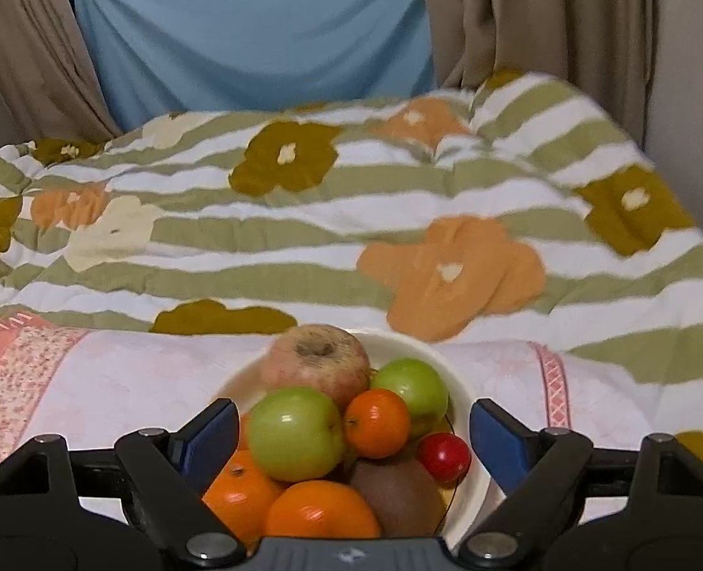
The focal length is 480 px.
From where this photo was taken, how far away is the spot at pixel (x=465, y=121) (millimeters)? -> 1081 mm
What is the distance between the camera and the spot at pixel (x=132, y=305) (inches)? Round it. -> 31 in
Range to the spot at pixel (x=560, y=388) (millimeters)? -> 315 mm
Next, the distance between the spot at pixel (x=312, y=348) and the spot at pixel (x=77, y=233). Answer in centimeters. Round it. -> 90 cm
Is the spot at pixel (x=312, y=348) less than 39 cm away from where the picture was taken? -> yes
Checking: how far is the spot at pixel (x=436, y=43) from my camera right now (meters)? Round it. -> 1.16 m
